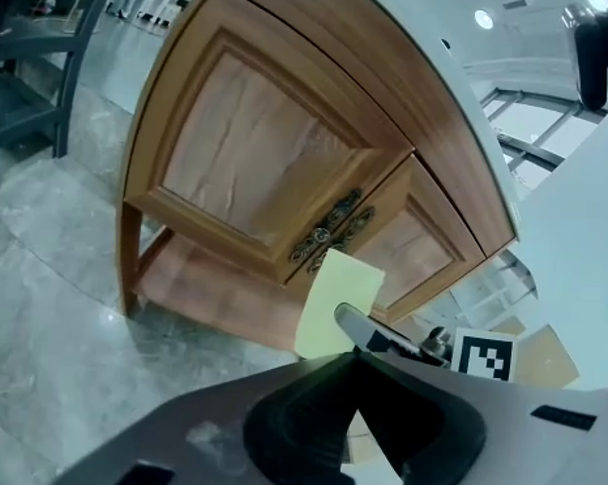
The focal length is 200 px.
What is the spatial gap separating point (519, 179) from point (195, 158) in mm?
4016

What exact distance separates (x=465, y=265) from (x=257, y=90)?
420 millimetres

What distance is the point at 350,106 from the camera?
0.582 feet

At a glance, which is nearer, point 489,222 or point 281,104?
point 281,104

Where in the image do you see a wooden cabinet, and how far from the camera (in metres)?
(257, 146), 0.215 metres

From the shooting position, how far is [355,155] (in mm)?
208

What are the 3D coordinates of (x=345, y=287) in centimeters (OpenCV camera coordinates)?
(4.6, 5.2, 21.9)

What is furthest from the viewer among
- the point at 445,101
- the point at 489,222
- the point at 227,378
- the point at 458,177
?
the point at 227,378

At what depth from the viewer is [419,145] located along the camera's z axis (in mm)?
190

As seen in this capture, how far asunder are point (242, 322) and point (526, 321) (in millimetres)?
2365

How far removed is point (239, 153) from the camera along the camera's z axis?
22.1 centimetres

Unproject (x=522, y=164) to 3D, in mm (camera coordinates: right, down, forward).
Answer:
(3525, -1438, 1946)

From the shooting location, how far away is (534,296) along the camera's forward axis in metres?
1.034

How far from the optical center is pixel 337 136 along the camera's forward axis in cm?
20.1

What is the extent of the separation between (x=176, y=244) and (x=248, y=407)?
601 mm

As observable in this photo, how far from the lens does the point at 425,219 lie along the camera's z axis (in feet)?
0.814

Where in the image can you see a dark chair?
(22, 68)

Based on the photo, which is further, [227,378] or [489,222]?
[227,378]

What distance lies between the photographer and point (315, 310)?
9.08 inches
